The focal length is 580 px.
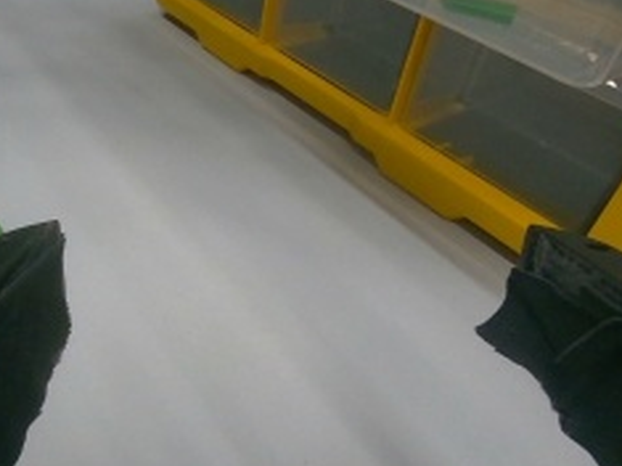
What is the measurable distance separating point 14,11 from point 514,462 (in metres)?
0.453

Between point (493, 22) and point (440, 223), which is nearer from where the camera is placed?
point (493, 22)

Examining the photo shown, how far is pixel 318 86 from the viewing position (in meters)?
0.364

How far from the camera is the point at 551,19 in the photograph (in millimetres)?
184

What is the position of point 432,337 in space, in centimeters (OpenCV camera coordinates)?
(5.0, 4.4, 25.4)

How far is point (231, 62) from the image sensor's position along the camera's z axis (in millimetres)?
413

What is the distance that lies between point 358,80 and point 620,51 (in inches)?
7.59

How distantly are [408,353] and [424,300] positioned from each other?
0.034m

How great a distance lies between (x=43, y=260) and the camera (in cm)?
8.2

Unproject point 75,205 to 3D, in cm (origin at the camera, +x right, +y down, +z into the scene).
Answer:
(-11.7, -1.4, 27.3)

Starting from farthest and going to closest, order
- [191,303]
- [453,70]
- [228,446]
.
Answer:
[453,70], [191,303], [228,446]

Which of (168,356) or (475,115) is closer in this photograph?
(168,356)

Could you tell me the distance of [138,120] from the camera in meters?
0.341

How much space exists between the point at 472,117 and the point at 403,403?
152mm

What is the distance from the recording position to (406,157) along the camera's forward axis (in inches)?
12.76

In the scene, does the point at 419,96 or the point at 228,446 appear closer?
the point at 228,446

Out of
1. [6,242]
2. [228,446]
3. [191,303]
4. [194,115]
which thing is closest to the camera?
[6,242]

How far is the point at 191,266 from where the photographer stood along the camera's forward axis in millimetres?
258

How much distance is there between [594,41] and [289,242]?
0.499 feet

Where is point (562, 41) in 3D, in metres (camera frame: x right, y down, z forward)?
(0.074, -0.058, 0.183)

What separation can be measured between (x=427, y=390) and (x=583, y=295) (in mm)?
159

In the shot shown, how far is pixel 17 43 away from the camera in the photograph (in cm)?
38.7

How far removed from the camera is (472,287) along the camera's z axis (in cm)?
28.4
